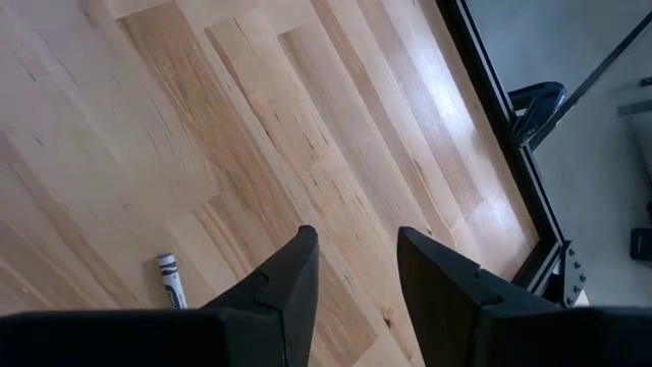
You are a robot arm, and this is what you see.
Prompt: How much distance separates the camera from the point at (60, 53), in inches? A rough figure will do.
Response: 7 in.

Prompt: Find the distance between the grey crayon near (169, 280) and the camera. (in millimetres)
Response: It's about 194 mm away.

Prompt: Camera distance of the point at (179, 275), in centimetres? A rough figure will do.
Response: Estimated at 20 cm.

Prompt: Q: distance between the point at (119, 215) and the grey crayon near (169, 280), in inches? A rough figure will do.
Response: Roughly 2 in.

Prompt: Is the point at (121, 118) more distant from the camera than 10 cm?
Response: yep

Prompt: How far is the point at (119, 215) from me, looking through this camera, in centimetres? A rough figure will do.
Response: About 19 cm from the camera.

